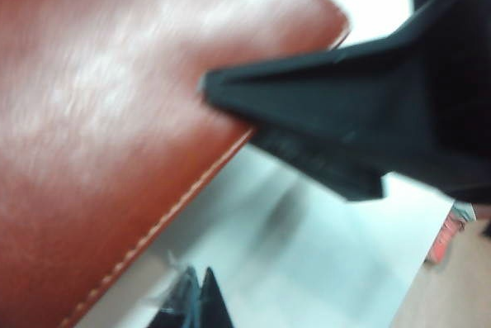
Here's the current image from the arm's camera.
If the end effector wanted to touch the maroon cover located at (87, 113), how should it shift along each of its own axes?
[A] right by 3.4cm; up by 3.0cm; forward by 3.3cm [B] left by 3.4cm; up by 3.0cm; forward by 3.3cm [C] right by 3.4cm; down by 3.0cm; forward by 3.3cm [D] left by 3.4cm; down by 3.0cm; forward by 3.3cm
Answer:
B
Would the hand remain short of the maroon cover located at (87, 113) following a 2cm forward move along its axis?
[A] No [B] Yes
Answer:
B
